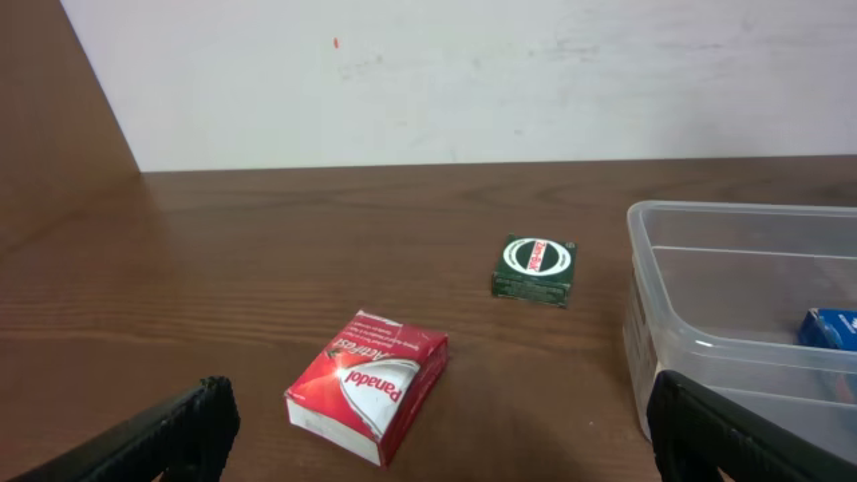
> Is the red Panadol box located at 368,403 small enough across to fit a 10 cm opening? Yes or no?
yes
